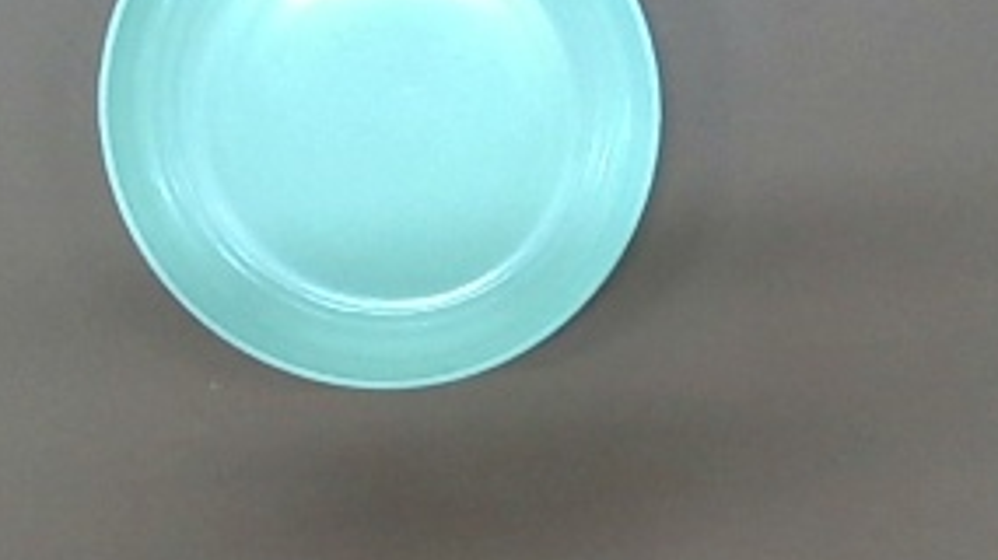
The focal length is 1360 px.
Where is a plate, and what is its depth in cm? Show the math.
Pixel: (386, 89)
Endpoints: (103, 106), (660, 106)
Span in the image = 660 − 103 = 557 px
Actual span ≈ 19.6 cm
Distance from the camera = focal length × actual span ÷ span in the image = 1360 × 19.6 ÷ 557 = 47.9 cm
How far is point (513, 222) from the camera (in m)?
0.504
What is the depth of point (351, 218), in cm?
50.4
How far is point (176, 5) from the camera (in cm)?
48.1
